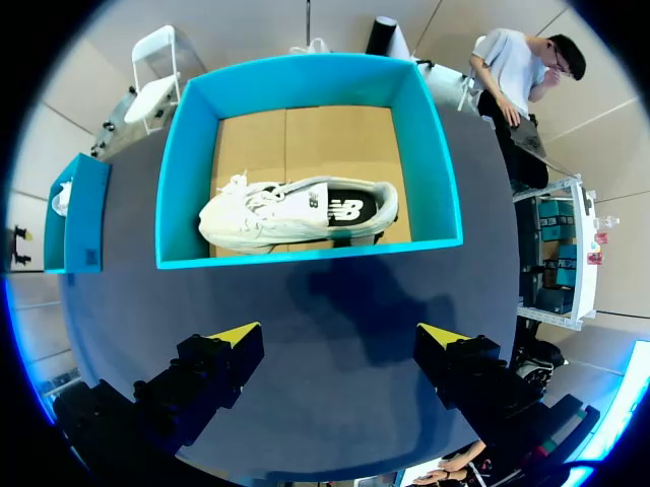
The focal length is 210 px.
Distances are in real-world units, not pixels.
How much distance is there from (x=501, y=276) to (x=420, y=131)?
1.184 feet

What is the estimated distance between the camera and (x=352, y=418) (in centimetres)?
34.2

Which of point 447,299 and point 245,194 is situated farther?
point 447,299

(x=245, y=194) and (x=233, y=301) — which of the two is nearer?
(x=245, y=194)

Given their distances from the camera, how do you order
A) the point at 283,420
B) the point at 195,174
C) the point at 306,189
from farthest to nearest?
1. the point at 283,420
2. the point at 195,174
3. the point at 306,189

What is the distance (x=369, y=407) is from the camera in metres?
0.346

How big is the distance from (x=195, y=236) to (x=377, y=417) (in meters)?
0.490

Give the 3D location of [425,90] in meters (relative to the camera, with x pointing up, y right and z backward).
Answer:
(0.231, 0.124, -0.229)

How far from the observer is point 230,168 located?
332mm

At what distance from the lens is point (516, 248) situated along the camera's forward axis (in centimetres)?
39.2

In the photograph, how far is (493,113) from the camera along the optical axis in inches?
27.33

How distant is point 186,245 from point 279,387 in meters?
0.299

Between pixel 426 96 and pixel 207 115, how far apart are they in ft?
1.215

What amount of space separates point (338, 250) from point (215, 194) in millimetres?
269

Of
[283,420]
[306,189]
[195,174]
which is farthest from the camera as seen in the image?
[283,420]

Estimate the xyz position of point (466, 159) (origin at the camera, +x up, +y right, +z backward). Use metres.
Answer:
(0.199, 0.282, -0.385)

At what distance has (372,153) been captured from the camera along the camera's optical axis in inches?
14.08

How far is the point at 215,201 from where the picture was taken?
266 mm

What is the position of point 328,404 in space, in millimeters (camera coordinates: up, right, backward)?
(-304, -22, -339)

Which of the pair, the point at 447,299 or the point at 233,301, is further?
the point at 447,299

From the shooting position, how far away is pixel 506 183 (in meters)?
0.396

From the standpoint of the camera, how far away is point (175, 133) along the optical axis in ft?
0.653

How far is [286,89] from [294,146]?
11.1 centimetres
